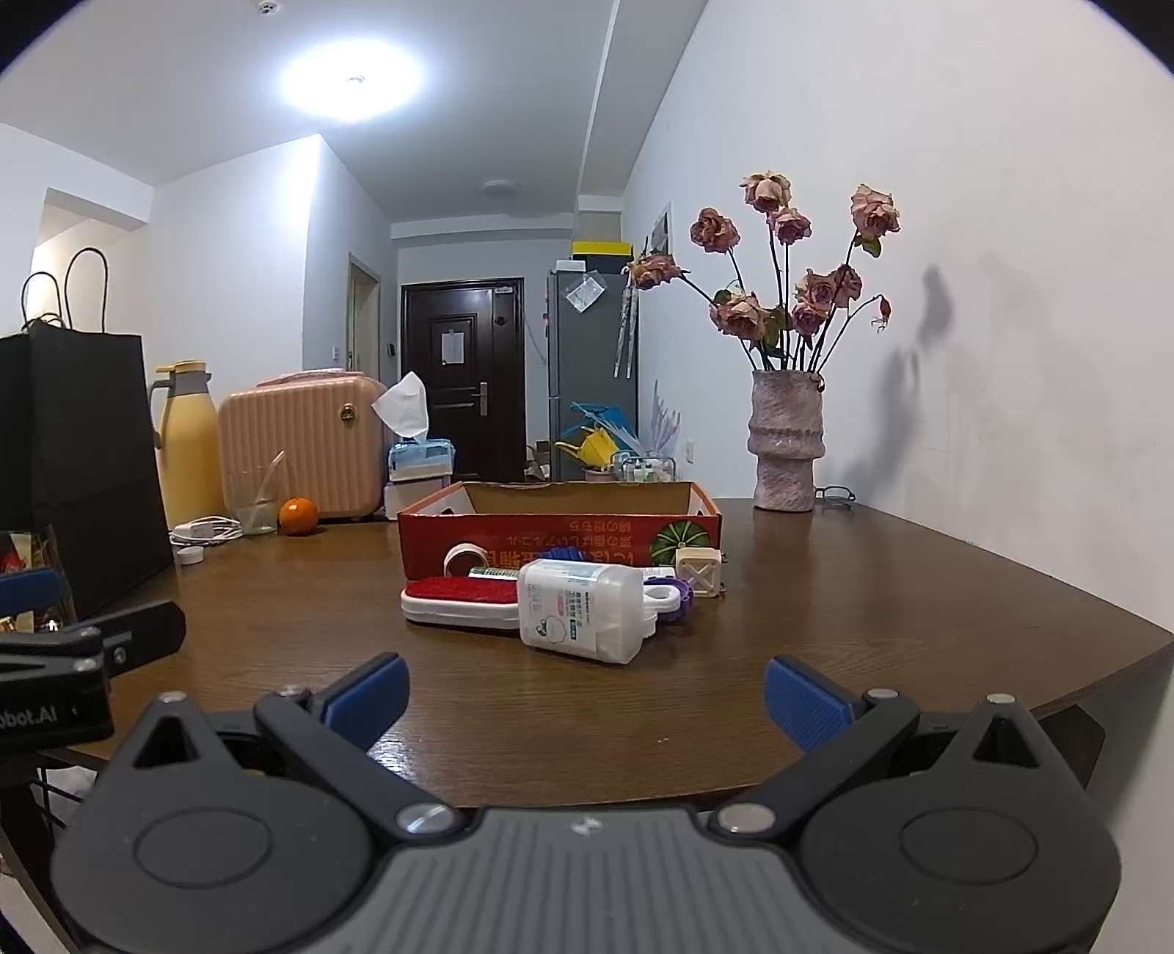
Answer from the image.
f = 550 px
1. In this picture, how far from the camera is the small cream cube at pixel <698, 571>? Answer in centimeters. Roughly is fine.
49 centimeters
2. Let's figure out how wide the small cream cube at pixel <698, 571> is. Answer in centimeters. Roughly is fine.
4 centimeters
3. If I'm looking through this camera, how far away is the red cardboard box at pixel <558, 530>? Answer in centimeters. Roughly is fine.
52 centimeters
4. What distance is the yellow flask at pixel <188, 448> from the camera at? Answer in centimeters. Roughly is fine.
77 centimeters
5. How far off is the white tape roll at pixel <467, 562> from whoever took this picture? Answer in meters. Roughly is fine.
0.52 meters
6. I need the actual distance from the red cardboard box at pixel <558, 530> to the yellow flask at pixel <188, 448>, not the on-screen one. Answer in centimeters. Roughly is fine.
74 centimeters
